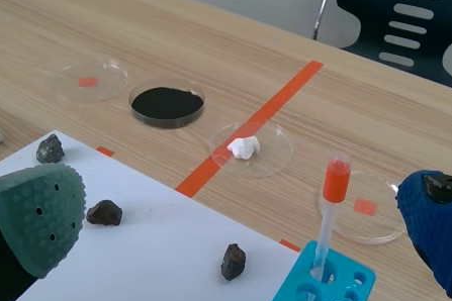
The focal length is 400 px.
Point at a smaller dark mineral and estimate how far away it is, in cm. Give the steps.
Pixel: (234, 264)
Edge pixels: (228, 280), (238, 247)
Apparent size = sqrt((238 - 228)^2 + (280 - 247)^2) = 34 px
Actual size: about 2.7 cm
Distance = focal length * actual size / apparent size = 400 * 2.7 / 34 = 31.8 cm
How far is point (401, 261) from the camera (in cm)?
35.7
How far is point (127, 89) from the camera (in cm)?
49.3
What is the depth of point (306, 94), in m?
0.53
